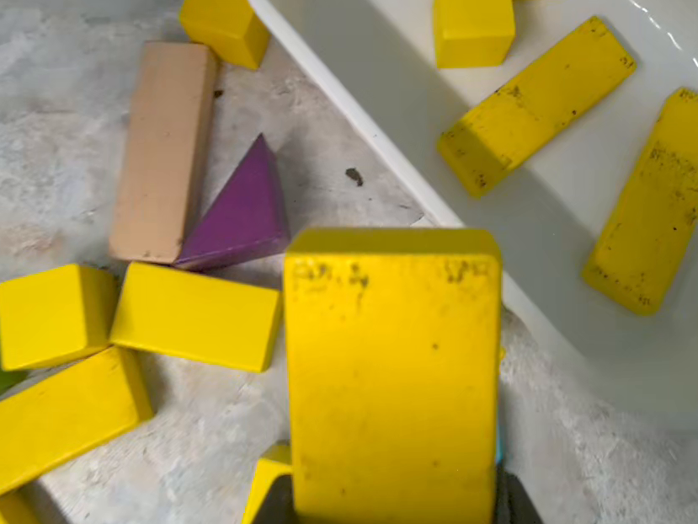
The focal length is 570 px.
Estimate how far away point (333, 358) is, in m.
0.084
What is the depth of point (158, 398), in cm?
22.8
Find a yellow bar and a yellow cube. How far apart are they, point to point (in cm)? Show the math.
Yellow bar: at (639, 250), depth ≈ 23.5 cm
Yellow cube: at (55, 307), depth ≈ 20.7 cm
Gap across the image ≈ 22.5 cm
Depth gap = 23.5 − 20.7 = 2.8 cm
Distance = √(gap across the image² + depth gap²) = √(22.5² + 2.8²) = 22.7 cm
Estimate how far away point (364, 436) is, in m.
0.086
